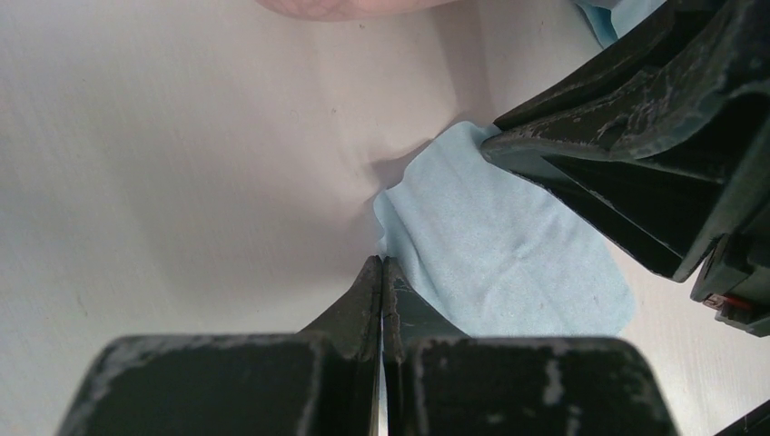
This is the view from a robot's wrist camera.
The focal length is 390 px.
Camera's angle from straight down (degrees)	18 deg
